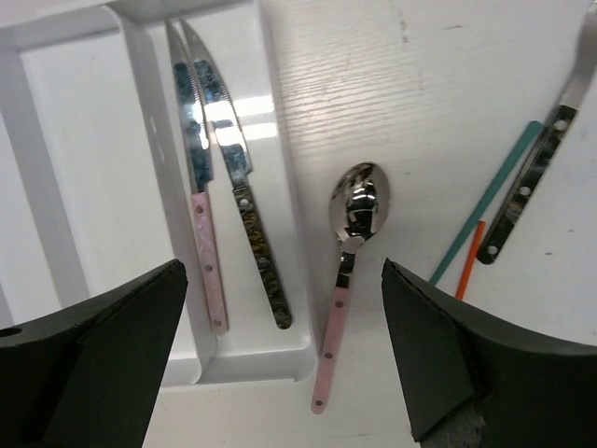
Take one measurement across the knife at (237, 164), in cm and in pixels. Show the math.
Physical span ≈ 22.7 cm
Opposite edges: (191, 26), (291, 323)
Span in pixels = √((291 − 191)² + (323 − 26)²) = 313 px
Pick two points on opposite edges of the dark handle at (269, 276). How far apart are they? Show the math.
Physical span ≈ 11.4 cm
Opposite edges: (241, 188), (287, 328)
Span in pixels = √((287 − 241)² + (328 − 188)²) = 147 px
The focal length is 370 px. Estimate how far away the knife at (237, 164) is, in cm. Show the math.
Distance = focal length × physical span / span in pixels = 370 × 22.7 / 313 = 26.8 cm
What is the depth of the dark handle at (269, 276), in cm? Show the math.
Distance = focal length × physical span / span in pixels = 370 × 11.4 / 147 = 28.7 cm
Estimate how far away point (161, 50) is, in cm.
25.4
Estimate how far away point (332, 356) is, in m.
0.291
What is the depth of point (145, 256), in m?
0.291
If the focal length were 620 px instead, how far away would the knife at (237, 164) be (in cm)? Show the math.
Distance = focal length × physical span / span in pixels = 620 × 22.7 / 313 = 45.0 cm
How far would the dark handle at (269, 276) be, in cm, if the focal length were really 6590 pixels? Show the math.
Distance = focal length × physical span / span in pixels = 6590 × 11.4 / 147 = 511.1 cm
